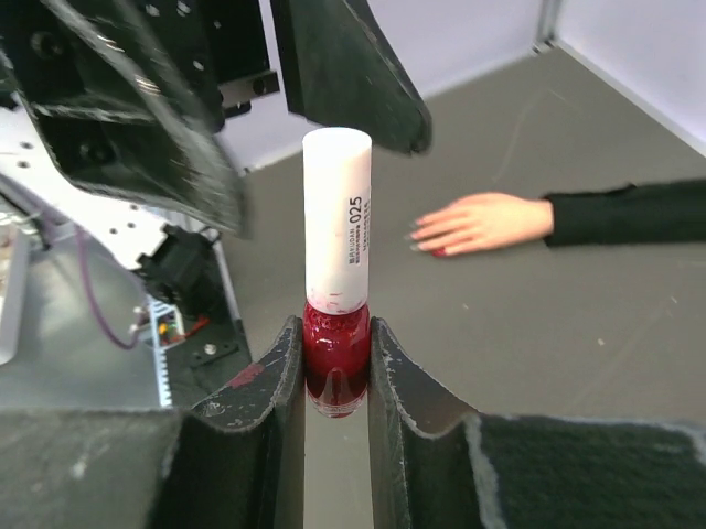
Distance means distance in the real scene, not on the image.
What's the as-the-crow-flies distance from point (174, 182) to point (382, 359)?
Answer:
around 74 mm
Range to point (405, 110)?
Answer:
around 130 mm
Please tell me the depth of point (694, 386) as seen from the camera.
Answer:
around 464 mm
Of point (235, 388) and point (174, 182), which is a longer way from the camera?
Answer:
point (174, 182)
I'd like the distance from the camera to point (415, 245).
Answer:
around 627 mm
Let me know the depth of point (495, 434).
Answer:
around 37 mm
